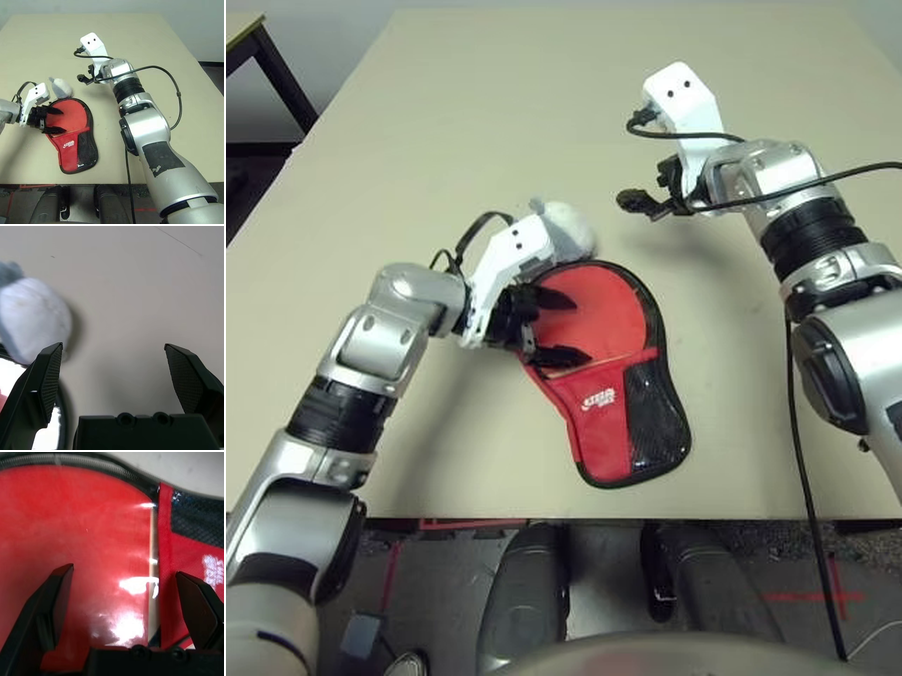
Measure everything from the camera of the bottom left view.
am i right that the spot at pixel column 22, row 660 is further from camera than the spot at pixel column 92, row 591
no
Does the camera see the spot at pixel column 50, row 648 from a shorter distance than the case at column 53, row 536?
yes
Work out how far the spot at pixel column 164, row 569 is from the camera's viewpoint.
about 5.8 inches
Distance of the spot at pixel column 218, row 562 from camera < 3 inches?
no
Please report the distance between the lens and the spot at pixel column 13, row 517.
about 6.0 inches
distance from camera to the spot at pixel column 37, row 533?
about 6.0 inches
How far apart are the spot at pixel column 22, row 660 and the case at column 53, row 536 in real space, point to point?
about 4.3 inches
